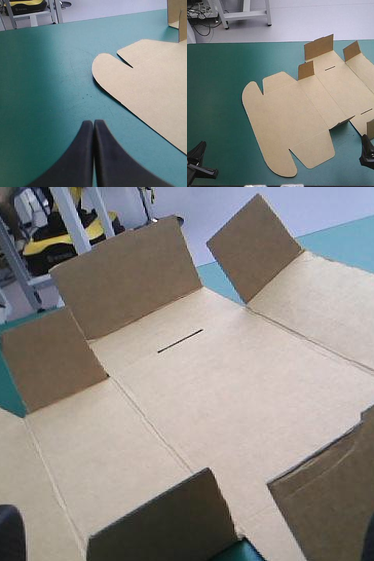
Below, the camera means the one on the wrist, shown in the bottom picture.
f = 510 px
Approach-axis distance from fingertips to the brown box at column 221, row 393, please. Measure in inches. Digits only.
13.5
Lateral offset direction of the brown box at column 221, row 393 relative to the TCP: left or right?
right
